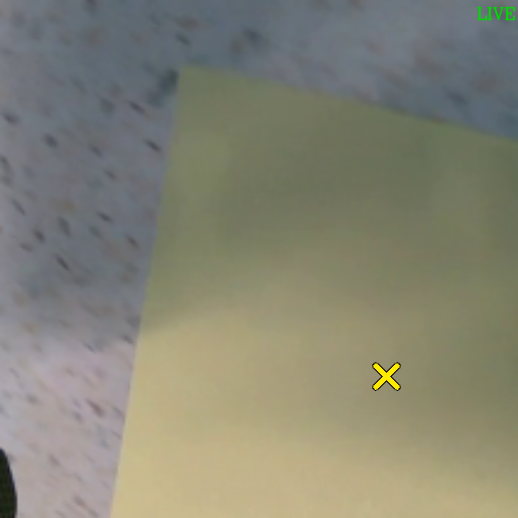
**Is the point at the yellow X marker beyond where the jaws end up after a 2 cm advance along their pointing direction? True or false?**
False.

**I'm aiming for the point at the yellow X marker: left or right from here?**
right

